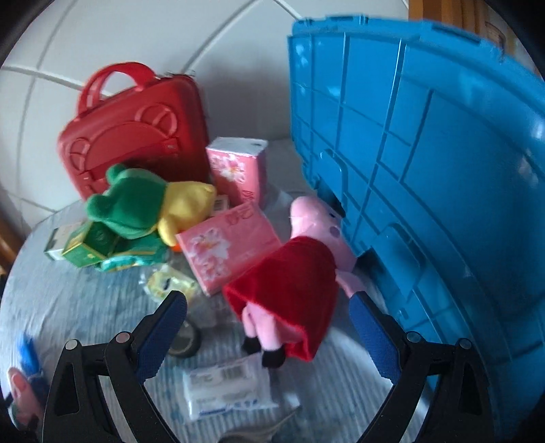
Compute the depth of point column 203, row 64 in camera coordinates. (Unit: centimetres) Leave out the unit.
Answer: 33.5
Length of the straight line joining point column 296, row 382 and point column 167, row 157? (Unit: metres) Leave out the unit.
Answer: 0.355
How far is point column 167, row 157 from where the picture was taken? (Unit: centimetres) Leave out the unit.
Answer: 29.2
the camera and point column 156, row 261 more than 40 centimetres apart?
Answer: no
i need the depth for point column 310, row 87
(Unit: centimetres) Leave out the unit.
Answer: 20.2
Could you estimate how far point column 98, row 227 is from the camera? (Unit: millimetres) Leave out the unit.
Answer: 220
